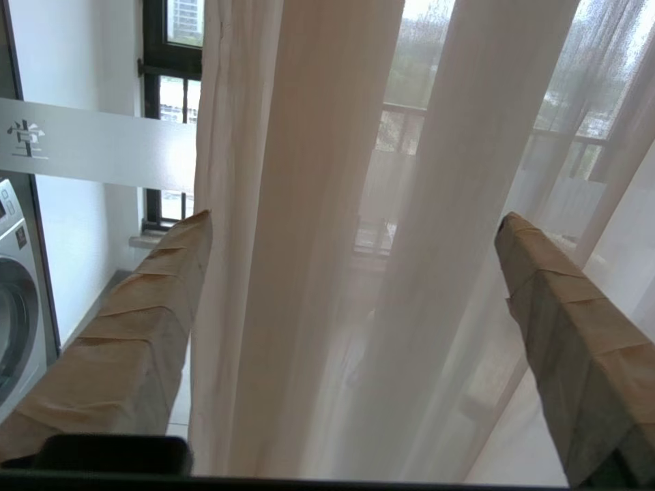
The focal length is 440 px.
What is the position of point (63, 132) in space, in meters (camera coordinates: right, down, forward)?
(-0.260, -0.111, 0.427)

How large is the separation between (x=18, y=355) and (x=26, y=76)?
32.27 inches

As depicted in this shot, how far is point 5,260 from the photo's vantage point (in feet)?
3.854

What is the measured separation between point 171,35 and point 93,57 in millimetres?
329

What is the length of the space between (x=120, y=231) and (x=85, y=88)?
648 millimetres

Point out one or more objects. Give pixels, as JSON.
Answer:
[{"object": "white sheer curtains", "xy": [318, 239]}]

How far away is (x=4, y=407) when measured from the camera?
1246 mm

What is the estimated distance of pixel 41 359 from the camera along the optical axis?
4.755 feet

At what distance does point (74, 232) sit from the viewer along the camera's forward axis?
161.4 cm

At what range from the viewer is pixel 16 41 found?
117.1cm

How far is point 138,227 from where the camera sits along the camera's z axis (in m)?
1.987

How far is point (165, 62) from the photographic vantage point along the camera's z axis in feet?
5.852

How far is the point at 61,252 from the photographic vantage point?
153.6 centimetres

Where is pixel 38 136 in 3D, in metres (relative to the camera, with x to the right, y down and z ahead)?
(-0.284, -0.107, 0.426)
